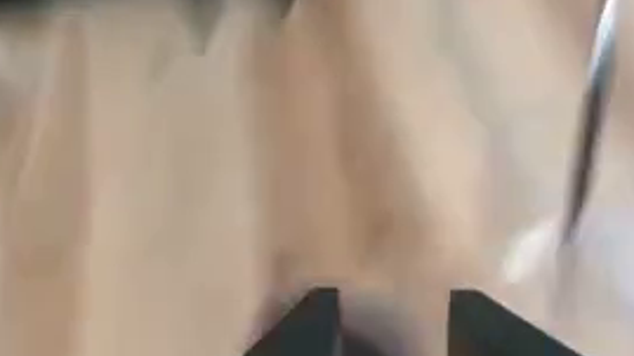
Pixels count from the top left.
| range to pixel (x=166, y=298) | 34.7 centimetres |
| range to pixel (x=538, y=178) | 35.3 centimetres |
| range to pixel (x=621, y=272) | 30.9 centimetres |
| range to pixel (x=524, y=64) | 40.6 centimetres |
